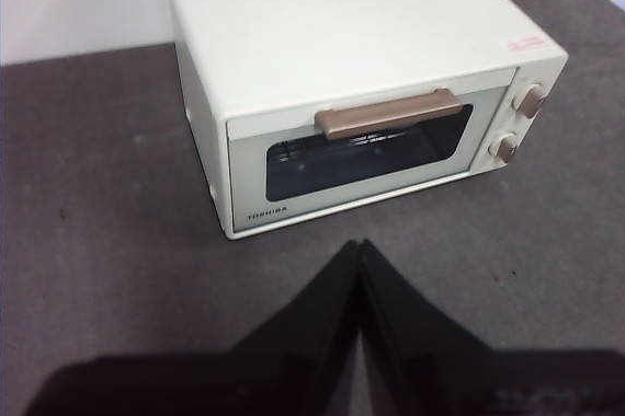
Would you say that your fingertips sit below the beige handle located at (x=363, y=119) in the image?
yes
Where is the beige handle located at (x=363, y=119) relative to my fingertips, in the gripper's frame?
5 millimeters right, then 47 millimeters down, then 292 millimeters forward
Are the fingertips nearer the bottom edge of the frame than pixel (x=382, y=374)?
no
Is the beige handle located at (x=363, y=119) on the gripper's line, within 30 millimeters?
no
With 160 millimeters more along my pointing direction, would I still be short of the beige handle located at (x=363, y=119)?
yes
